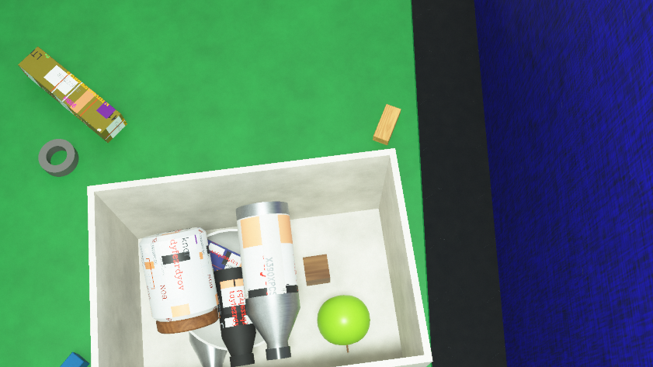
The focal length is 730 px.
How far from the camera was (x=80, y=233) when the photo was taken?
109.7cm

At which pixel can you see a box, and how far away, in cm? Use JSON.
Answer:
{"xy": [73, 94], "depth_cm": 113.2}

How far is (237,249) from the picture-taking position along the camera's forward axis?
0.992 metres

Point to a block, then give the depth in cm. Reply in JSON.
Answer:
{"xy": [387, 124], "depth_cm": 113.6}

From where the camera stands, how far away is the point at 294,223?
109.8 cm

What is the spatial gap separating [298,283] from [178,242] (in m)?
0.265

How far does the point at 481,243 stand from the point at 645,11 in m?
1.066

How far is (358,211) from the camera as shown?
1104 mm

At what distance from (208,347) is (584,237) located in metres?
0.748

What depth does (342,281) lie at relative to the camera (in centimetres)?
106.7

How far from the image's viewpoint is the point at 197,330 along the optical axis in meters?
0.962

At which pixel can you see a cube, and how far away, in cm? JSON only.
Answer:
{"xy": [316, 270], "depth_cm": 103.8}

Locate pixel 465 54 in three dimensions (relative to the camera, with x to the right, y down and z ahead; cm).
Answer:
(43.1, -40.0, 227.0)

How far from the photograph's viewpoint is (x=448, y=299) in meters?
2.012

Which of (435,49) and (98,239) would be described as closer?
(98,239)

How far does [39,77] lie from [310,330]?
1.894 feet

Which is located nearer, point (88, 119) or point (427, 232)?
point (88, 119)

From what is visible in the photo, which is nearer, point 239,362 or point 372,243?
point 239,362

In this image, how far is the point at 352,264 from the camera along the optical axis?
1.076m

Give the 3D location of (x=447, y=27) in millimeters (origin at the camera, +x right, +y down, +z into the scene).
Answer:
(381, -491, 2303)
